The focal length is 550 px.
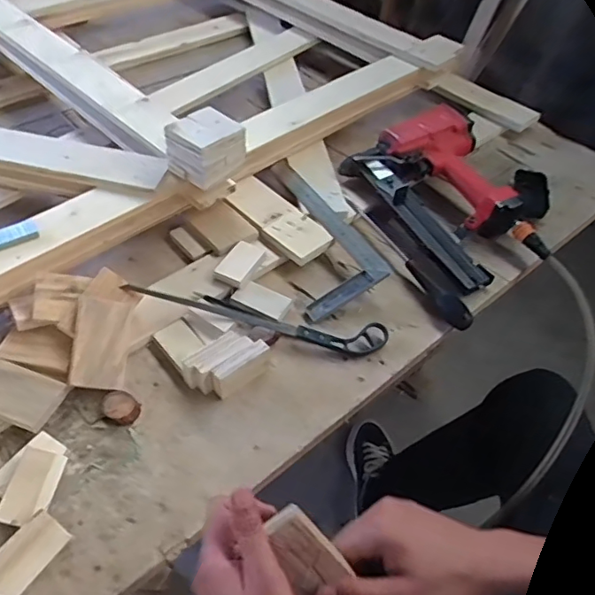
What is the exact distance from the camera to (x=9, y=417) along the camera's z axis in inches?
23.12

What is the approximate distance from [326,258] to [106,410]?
0.361 m

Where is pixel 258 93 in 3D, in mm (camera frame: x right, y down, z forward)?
(-78, -411, 1116)

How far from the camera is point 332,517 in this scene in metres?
1.205

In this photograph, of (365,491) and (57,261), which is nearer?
(57,261)

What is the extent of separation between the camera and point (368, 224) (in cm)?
83.9

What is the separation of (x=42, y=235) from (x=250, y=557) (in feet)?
1.608

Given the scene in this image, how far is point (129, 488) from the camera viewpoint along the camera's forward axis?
572mm

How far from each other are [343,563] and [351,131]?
747 mm

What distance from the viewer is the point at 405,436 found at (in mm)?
1332

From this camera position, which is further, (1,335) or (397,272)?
(397,272)

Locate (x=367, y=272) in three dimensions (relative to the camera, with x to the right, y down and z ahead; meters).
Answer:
(0.093, -0.033, 0.732)

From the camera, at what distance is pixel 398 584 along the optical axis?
1.388ft

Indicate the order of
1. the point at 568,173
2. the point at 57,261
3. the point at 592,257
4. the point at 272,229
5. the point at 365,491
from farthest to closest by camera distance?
1. the point at 592,257
2. the point at 365,491
3. the point at 568,173
4. the point at 272,229
5. the point at 57,261

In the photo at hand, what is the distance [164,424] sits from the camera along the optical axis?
62.2cm

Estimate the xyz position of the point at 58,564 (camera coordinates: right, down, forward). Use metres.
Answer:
(-0.225, 0.252, 0.523)

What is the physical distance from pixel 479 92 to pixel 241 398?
737 mm

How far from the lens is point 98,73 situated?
3.080ft

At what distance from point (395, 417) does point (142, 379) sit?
0.829m

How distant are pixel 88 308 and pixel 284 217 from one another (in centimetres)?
31.3

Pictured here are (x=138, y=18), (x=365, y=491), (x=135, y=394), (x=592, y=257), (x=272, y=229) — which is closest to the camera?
(x=135, y=394)

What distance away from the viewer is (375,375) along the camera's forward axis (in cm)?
67.7
